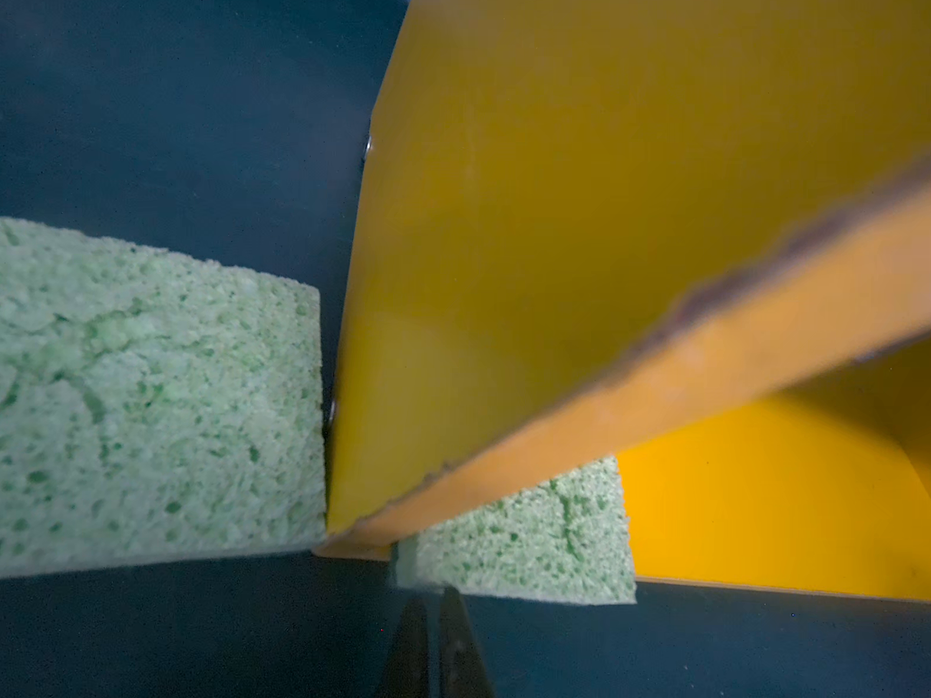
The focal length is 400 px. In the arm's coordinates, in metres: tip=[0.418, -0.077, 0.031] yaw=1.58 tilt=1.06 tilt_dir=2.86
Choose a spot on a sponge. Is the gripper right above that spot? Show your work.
Sponge: pixel (100, 390)
Going straight down, the gripper lands at: (429, 601)
Offset right in the image ≈ -0.076 m
Offset up in the image ≈ 0.036 m
Image right, in the arm's axes = (cos(yaw), sin(yaw)) = (cos(1.58), sin(1.58)) = (-0.009, 1.000)
Image up, in the arm's axes = (-sin(yaw), cos(yaw)) = (-1.000, -0.009)
Move = offset right × image right + offset up × image up = -0.076 × (-0.009, 1.000) + 0.036 × (-1.000, -0.009) = (-0.035, -0.076) m
Goal = tip + move = (0.418, -0.077) + (-0.035, -0.076) = (0.383, -0.153) m
Distance to move = √((-0.035)² + (-0.076)²) = 0.084 m
Lined up (within 0.02 m)? 0.084 ≥ 0.02, so no
